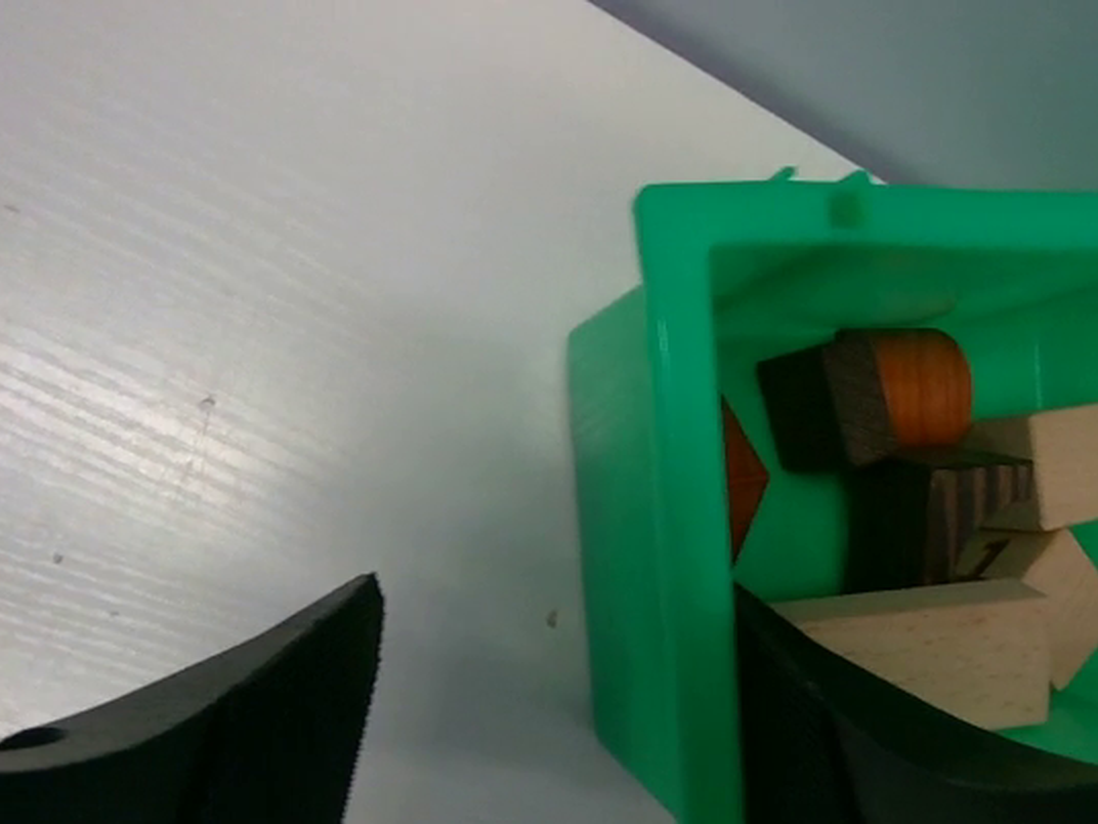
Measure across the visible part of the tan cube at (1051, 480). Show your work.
True span ≈ 2.8 cm
Edge pixels: (1041, 413), (1058, 527)
Span in pixels = √((1058 − 1041)² + (527 − 413)²) = 115 px
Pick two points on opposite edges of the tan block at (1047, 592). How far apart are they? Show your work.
True span ≈ 4.0 cm
Edge pixels: (993, 531), (1097, 649)
Span in pixels = √((1097 − 993)² + (649 − 531)²) = 157 px
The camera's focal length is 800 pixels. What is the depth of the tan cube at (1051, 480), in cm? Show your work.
Distance from the camera = focal length × true span ÷ span in pixels = 800 × 2.8 ÷ 115 = 19.5 cm
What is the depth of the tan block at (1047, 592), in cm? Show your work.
Distance from the camera = focal length × true span ÷ span in pixels = 800 × 4.0 ÷ 157 = 20.4 cm
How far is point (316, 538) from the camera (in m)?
0.179
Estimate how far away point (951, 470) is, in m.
0.181
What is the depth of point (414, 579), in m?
0.185
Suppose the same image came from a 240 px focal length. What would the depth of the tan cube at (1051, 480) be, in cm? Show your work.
Distance from the camera = focal length × true span ÷ span in pixels = 240 × 2.8 ÷ 115 = 5.8 cm
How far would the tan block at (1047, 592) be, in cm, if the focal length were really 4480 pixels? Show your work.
Distance from the camera = focal length × true span ÷ span in pixels = 4480 × 4.0 ÷ 157 = 114.1 cm
